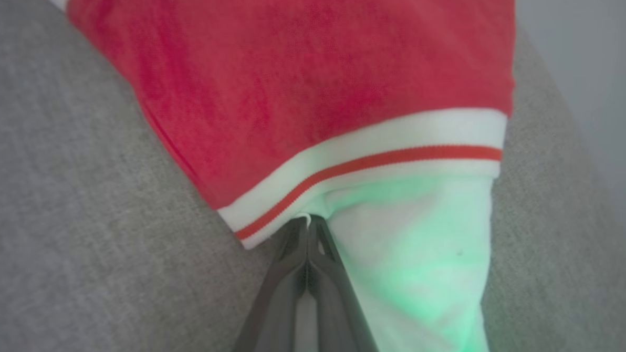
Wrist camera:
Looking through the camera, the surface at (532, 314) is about 109 millimetres away.
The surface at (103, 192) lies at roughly 68 millimetres from the camera.
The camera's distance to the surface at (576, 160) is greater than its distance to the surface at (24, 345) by 89 millimetres.
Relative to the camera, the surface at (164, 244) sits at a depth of 71 millimetres.
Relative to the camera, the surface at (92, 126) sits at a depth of 69 millimetres.
